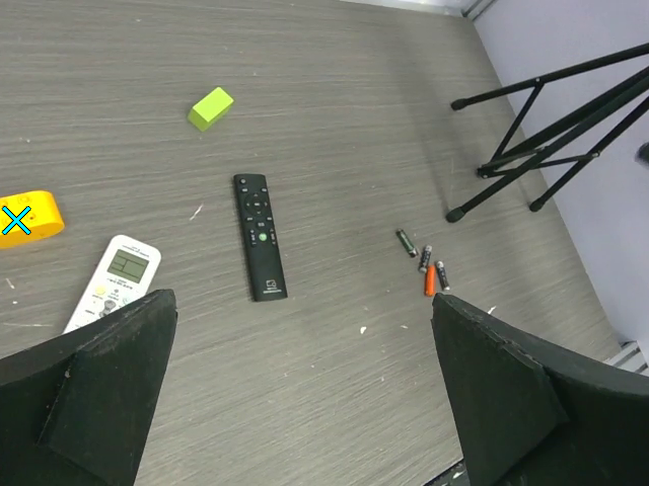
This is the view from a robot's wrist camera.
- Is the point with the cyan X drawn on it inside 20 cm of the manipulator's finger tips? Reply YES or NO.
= NO
